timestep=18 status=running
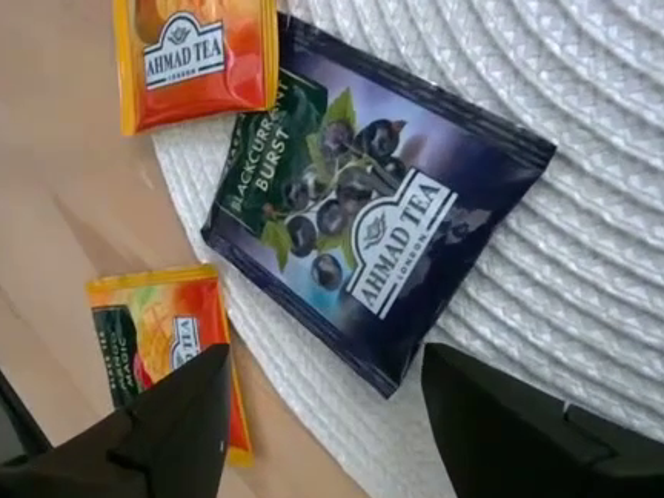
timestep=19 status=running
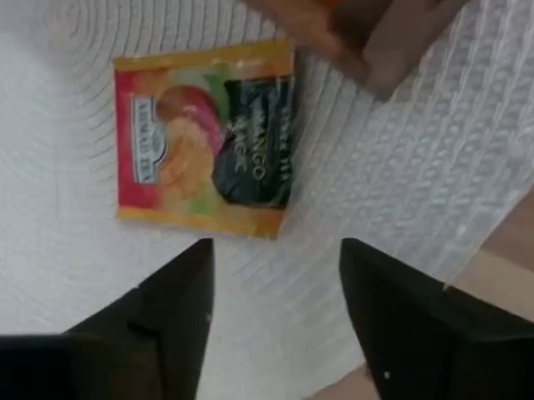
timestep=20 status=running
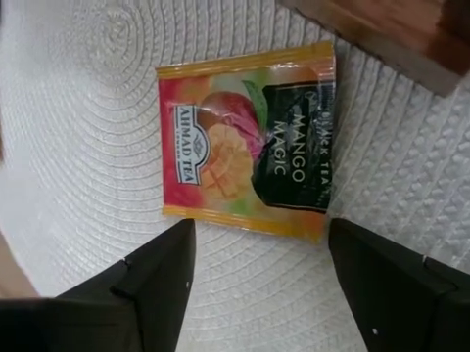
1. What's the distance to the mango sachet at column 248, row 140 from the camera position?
The camera is 0.113 metres from the mango sachet at column 248, row 140.
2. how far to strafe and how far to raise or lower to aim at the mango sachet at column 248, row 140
Shift 0.007 metres to the left and 0.028 metres up.
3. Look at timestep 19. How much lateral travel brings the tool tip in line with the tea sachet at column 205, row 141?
0.026 metres to the left.
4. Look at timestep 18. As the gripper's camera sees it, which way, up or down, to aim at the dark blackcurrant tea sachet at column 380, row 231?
Move up in the image.
